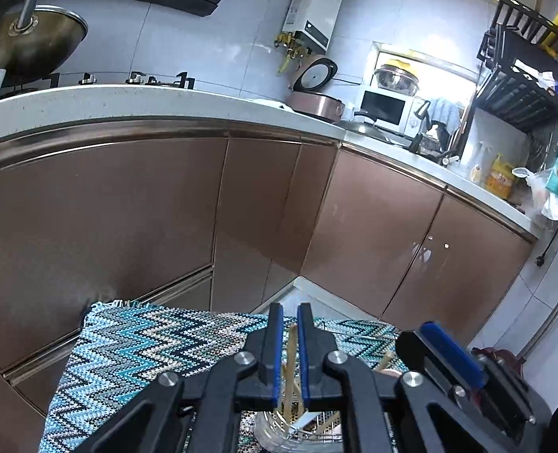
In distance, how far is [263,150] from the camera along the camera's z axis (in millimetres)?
557

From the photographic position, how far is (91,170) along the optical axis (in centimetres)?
25.3

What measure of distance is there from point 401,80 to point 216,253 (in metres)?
1.385

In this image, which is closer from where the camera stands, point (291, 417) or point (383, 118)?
point (291, 417)

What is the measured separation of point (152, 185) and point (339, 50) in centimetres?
154.0

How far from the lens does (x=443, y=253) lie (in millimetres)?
782

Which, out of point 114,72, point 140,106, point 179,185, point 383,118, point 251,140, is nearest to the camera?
point 140,106

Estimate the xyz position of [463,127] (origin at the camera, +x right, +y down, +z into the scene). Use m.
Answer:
(0.992, -0.571, 0.977)

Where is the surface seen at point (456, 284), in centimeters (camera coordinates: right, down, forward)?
(70.2, 21.6, 76.7)

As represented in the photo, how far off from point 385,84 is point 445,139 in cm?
48.9

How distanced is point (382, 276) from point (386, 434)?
3.306 feet

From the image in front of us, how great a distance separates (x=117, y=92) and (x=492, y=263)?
114.8 centimetres

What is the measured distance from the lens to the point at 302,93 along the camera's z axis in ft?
4.004

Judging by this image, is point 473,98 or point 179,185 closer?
point 179,185

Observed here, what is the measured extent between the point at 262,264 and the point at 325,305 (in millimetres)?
497

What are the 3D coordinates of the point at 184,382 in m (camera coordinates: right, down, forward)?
(-0.031, 0.049, 0.063)

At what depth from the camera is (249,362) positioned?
7.2cm

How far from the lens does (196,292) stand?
55.9cm

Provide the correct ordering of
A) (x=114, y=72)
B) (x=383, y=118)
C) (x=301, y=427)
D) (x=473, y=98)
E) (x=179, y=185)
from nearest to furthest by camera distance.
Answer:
(x=301, y=427) < (x=179, y=185) < (x=114, y=72) < (x=473, y=98) < (x=383, y=118)

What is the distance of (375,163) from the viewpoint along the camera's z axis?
0.862 meters

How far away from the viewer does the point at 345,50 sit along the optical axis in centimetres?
125.3

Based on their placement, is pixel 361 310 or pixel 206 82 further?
pixel 361 310

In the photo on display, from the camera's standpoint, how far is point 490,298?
26.91 inches
